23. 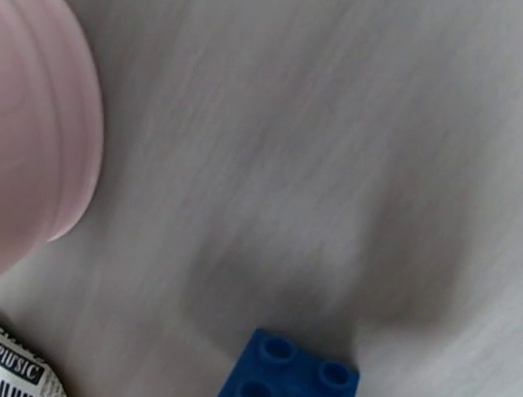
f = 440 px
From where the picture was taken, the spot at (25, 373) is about 0.148 m away.
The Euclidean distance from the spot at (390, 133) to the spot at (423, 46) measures 0.019 m.
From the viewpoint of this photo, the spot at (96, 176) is 0.110 m away.
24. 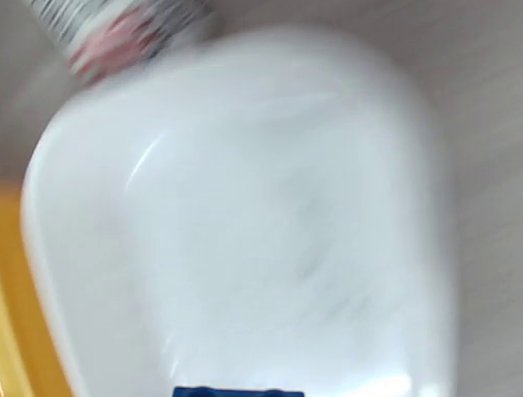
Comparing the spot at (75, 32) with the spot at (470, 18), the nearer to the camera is the spot at (470, 18).
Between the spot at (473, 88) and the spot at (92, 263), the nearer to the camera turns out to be the spot at (473, 88).
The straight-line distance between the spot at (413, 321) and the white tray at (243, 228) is 0.090 m.
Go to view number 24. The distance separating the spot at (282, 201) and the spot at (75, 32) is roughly 0.126 m.
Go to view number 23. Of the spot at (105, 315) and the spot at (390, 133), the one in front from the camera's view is the spot at (390, 133).
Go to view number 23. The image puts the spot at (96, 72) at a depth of 0.099 m.
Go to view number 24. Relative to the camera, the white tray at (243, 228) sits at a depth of 0.203 m.
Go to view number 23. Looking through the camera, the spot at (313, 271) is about 0.100 m away.
